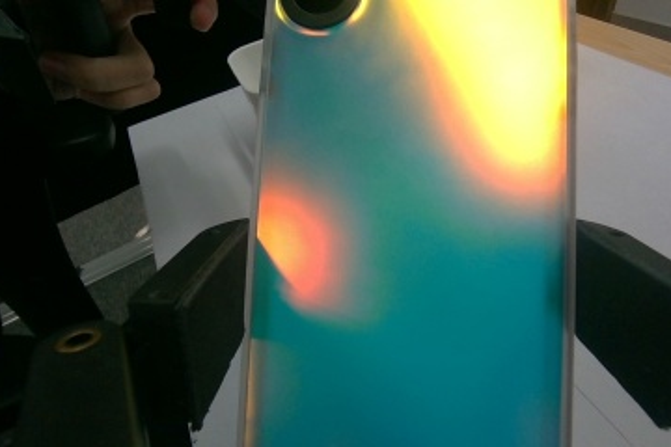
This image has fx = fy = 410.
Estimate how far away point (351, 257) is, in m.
0.082
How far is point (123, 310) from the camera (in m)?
1.282
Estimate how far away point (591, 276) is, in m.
0.081
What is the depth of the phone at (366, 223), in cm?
8.4
